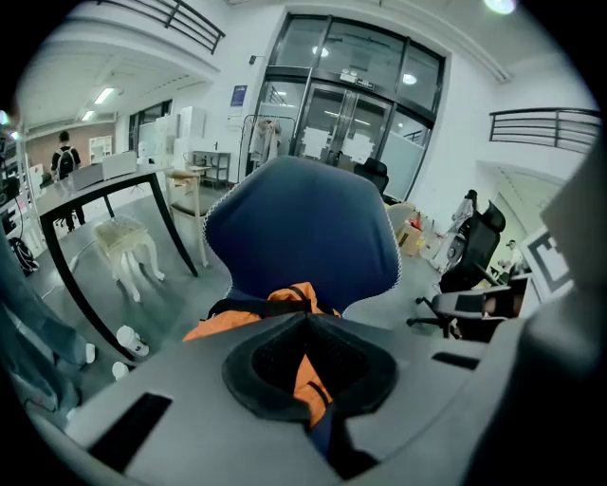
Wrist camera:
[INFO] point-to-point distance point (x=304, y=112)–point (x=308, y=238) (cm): 315
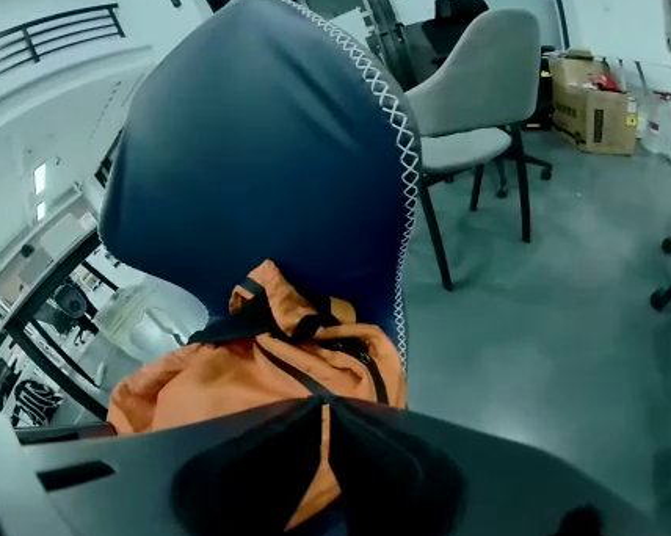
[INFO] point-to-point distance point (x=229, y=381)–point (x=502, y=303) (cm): 83
